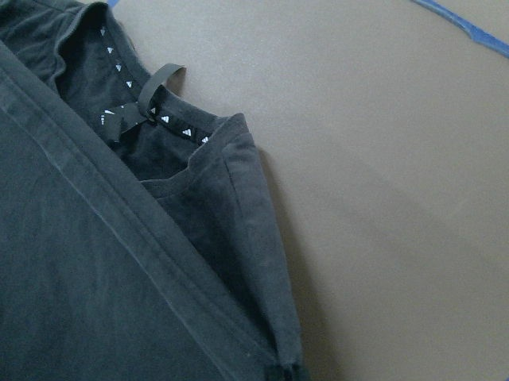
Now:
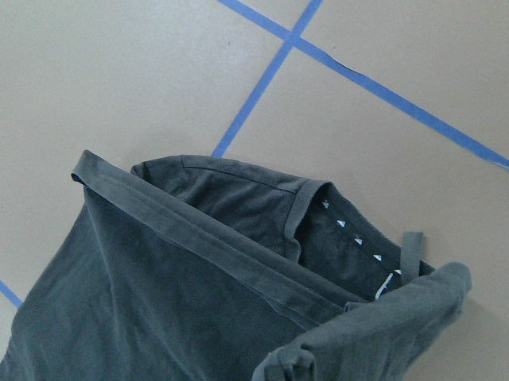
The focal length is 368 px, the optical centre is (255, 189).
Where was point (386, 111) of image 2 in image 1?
out of view
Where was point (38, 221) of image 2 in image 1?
out of view
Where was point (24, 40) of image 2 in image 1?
out of view
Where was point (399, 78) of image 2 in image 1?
out of view
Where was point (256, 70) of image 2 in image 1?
out of view
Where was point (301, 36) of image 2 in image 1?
out of view
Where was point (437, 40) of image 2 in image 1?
out of view
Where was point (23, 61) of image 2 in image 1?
out of view
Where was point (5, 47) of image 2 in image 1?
out of view
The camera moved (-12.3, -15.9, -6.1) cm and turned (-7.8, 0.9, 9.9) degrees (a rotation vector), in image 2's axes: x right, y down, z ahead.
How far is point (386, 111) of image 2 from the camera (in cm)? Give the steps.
Match in image 1: out of view, so can't triangulate
Estimated depth ≈ 31.6 cm
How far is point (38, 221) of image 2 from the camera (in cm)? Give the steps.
Match in image 1: out of view, so can't triangulate
Estimated depth ≈ 40.3 cm
